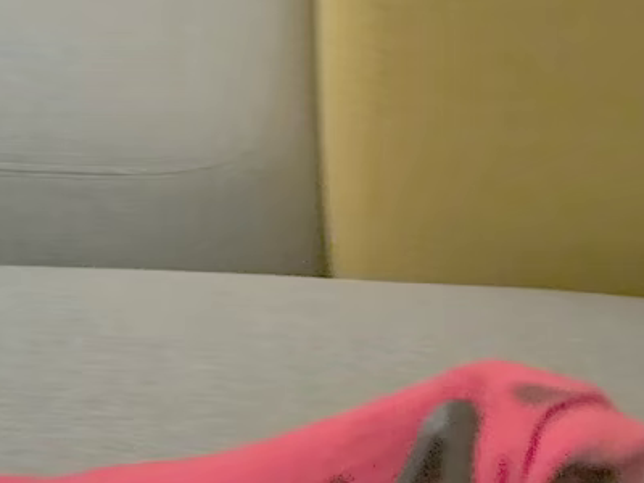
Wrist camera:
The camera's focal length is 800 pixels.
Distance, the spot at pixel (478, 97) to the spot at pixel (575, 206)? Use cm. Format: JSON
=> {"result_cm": 9.3}
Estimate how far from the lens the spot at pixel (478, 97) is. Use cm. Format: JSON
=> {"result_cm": 43.2}
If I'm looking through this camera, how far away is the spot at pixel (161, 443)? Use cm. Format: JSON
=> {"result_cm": 30.3}
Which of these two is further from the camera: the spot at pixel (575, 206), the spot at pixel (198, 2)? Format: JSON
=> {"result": "spot at pixel (198, 2)"}
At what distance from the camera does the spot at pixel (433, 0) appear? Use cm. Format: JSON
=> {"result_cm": 41.3}
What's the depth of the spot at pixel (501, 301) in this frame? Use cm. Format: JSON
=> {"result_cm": 40.7}
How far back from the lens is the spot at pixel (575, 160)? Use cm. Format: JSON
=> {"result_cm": 44.7}
